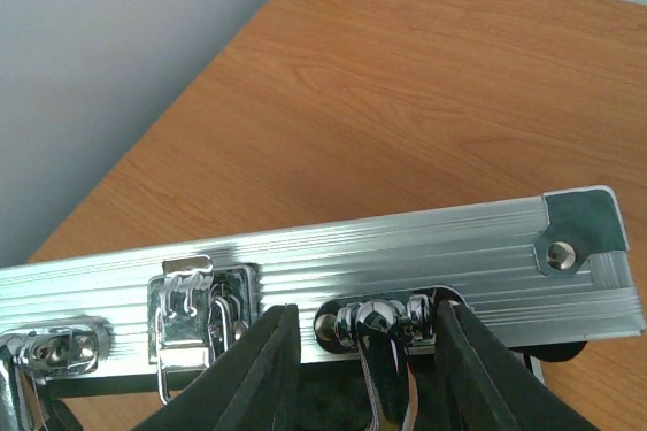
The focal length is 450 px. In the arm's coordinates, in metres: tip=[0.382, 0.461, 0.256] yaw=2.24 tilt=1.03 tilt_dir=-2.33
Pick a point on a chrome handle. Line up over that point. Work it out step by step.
Chrome handle: pixel (378, 355)
Spot straight below the gripper: (450, 412)
Error right in the image ≈ 0.009 m (measured parallel to the ground, though from here the point appears left of the landing spot)
Error up in the image ≈ -0.010 m (measured parallel to the ground, though from here the point appears above the landing spot)
Image right, in the arm's axes = (cos(yaw), sin(yaw)) = (cos(2.24), sin(2.24)) = (-0.620, 0.784)
Image up, in the arm's axes = (-sin(yaw), cos(yaw)) = (-0.784, -0.620)
Move = error right × image right + error up × image up = 0.009 × (-0.620, 0.784) + (-0.010) × (-0.784, -0.620) = (0.002, 0.013) m
New position = tip + move = (0.382, 0.461) + (0.002, 0.013) = (0.384, 0.474) m
Length of the move = √(0.002² + 0.013²) = 0.013 m
Lined up to begin with (within 0.02 m)? 0.013 < 0.02, so yes
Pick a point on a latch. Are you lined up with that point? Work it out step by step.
Latch: pixel (194, 314)
Spot straight below the gripper: (450, 412)
Error right in the image ≈ -0.041 m
Error up in the image ≈ 0.004 m
Image right, in the arm's axes = (cos(yaw), sin(yaw)) = (cos(2.24), sin(2.24)) = (-0.620, 0.784)
Image up, in the arm's axes = (-sin(yaw), cos(yaw)) = (-0.784, -0.620)
Move = error right × image right + error up × image up = -0.041 × (-0.620, 0.784) + 0.004 × (-0.784, -0.620) = (0.022, -0.035) m
New position = tip + move = (0.382, 0.461) + (0.022, -0.035) = (0.404, 0.426) m
Length of the move = √(0.022² + (-0.035)²) = 0.041 m
Lined up (within 0.02 m)? 0.041 ≥ 0.02, so no
